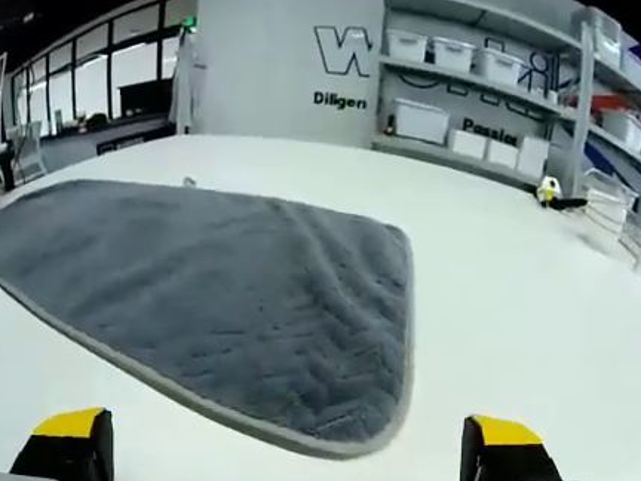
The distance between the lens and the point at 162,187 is 48.9 centimetres.
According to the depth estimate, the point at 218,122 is 272.0 centimetres from the camera.
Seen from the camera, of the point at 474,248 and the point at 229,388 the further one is the point at 474,248.
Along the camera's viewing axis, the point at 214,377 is 16.8 centimetres out.
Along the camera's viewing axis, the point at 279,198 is 45.7 centimetres out.
